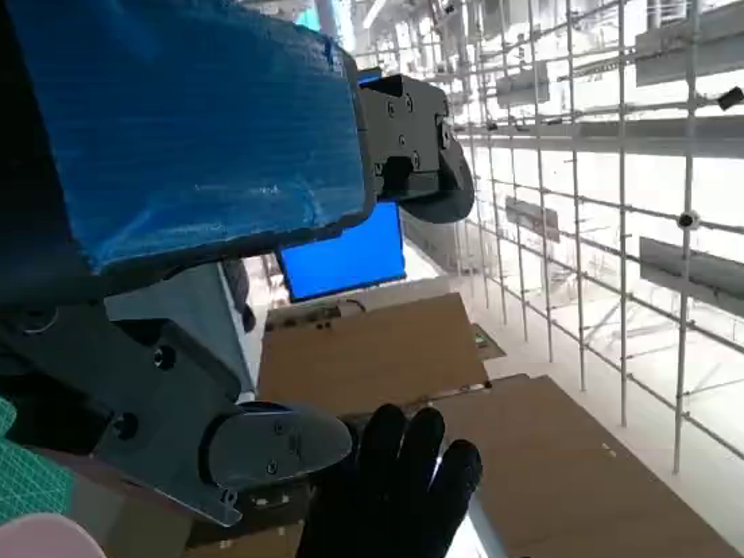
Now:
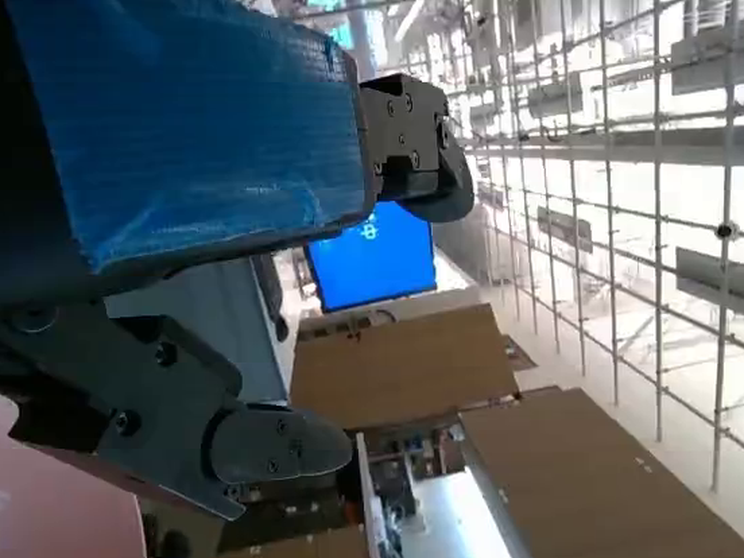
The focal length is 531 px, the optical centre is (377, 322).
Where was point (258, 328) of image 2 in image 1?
[223, 319]
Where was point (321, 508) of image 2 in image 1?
[292, 500]
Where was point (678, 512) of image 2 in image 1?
[642, 495]
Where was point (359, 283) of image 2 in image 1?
[327, 272]
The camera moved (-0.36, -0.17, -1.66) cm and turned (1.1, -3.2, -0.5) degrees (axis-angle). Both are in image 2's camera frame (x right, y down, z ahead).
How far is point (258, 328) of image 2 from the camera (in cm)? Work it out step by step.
Match in image 1: (223, 319)
Lens distortion: small
Without the rotation = (223, 319) rotated by (-1.1, 3.2, 0.5) degrees = (255, 328)
Disparity in x = 255 - 258 = -3 px, too small to triangulate
Depth ≈ 115.3 cm
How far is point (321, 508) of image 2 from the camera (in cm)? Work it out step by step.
Match in image 1: (292, 500)
Lens distortion: small
Without the rotation = (292, 500) rotated by (-1.1, 3.2, 0.5) degrees = (320, 509)
Disparity in x = 320 - 321 = -1 px, too small to triangulate
Depth ≈ 323.2 cm
